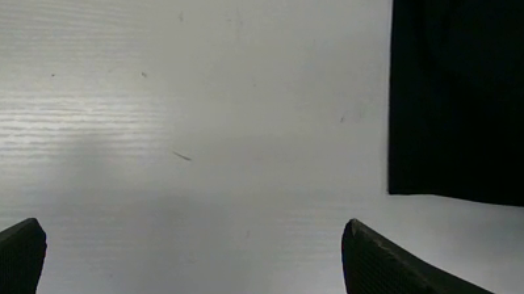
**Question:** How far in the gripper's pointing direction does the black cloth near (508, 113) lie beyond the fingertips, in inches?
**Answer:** 7.8 in

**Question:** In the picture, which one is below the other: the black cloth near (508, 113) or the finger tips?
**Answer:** the finger tips

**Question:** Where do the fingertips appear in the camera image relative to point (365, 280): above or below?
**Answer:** above

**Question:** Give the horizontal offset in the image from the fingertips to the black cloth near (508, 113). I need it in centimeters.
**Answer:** right: 23.0 cm

